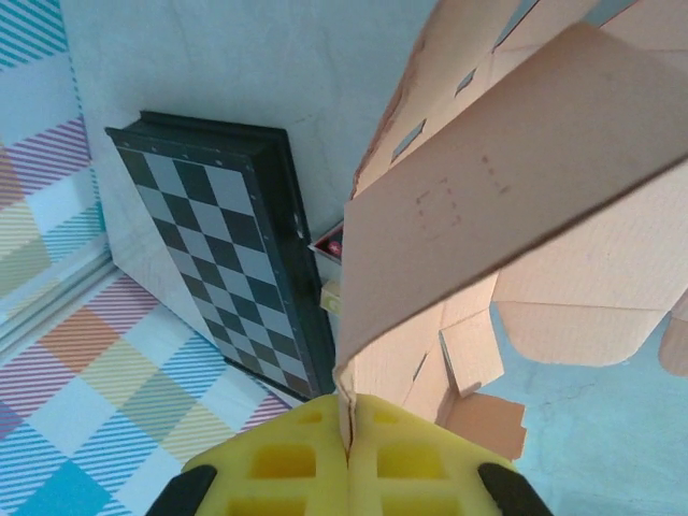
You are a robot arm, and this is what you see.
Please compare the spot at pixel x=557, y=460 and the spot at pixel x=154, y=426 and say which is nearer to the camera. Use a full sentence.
Comparing how far the spot at pixel x=557, y=460 and the spot at pixel x=154, y=426 are from the camera, the nearer is the spot at pixel x=557, y=460.
